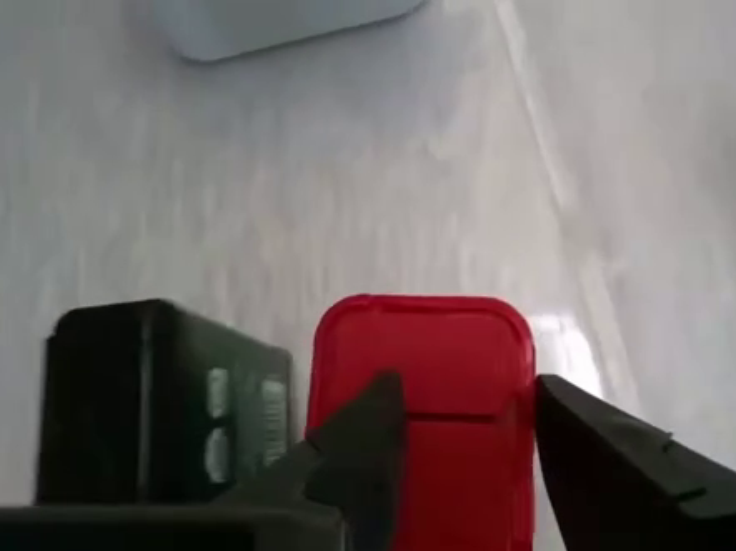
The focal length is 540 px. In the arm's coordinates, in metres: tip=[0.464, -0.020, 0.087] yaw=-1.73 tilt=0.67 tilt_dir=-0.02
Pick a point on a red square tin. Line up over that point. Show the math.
Red square tin: pixel (422, 415)
Going straight down, the gripper lands at: (473, 394)
Error right in the image ~ -0.011 m
Error up in the image ~ -0.004 m
Image right, in the arm's axes = (cos(yaw), sin(yaw)) = (cos(-1.73), sin(-1.73)) = (-0.159, -0.987)
Image up, in the arm's axes = (-sin(yaw), cos(yaw)) = (0.987, -0.159)
Move = error right * image right + error up * image up = -0.011 * (-0.159, -0.987) + (-0.004) * (0.987, -0.159) = (-0.002, 0.011) m
Goal = tip + move = (0.464, -0.020) + (-0.002, 0.011) = (0.462, -0.009) m
Distance to move = sqrt((-0.002)**2 + 0.011**2) = 0.011 m
Lined up to begin with (within 0.02 m)? 0.011 < 0.02, so yes
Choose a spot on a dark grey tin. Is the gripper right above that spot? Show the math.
Dark grey tin: pixel (154, 400)
Going straight down, the gripper lands at: (473, 394)
Error right in the image ~ -0.069 m
Error up in the image ~ -0.001 m
Image right, in the arm's axes = (cos(yaw), sin(yaw)) = (cos(-1.73), sin(-1.73)) = (-0.159, -0.987)
Image up, in the arm's axes = (-sin(yaw), cos(yaw)) = (0.987, -0.159)
Move = error right * image right + error up * image up = -0.069 * (-0.159, -0.987) + (-0.001) * (0.987, -0.159) = (0.010, 0.068) m
Goal = tip + move = (0.464, -0.020) + (0.010, 0.068) = (0.474, 0.048) m
Distance to move = sqrt(0.010**2 + 0.068**2) = 0.069 m
Lined up (within 0.02 m)? 0.069 >= 0.02, so no
